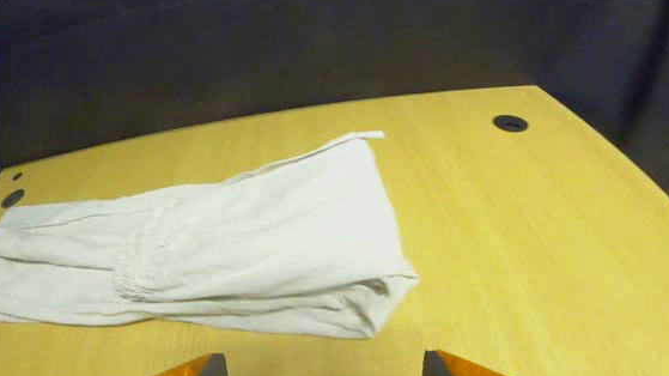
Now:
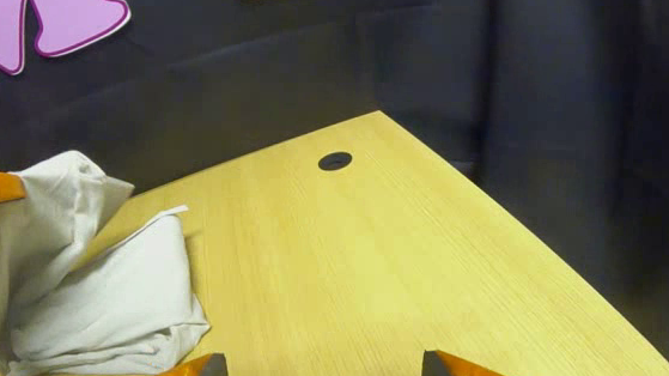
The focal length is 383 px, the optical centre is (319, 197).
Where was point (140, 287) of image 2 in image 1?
[330, 224]
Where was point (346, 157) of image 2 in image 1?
[520, 122]
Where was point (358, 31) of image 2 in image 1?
[552, 7]
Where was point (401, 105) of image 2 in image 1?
[565, 87]
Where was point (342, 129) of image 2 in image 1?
[510, 95]
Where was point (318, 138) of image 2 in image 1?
[486, 97]
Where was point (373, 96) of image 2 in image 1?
[543, 72]
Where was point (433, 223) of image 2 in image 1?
[629, 208]
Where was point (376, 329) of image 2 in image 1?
[602, 302]
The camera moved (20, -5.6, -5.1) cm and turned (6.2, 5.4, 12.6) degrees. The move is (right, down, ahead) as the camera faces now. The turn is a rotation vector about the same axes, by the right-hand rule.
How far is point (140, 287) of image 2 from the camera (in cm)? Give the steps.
In image 1: (330, 224)
Lens distortion: too large to triangulate
Depth by eye: about 40.7 cm
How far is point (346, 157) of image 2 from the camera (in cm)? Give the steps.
In image 1: (520, 122)
Lens distortion: too large to triangulate
Depth by eye: about 61.8 cm
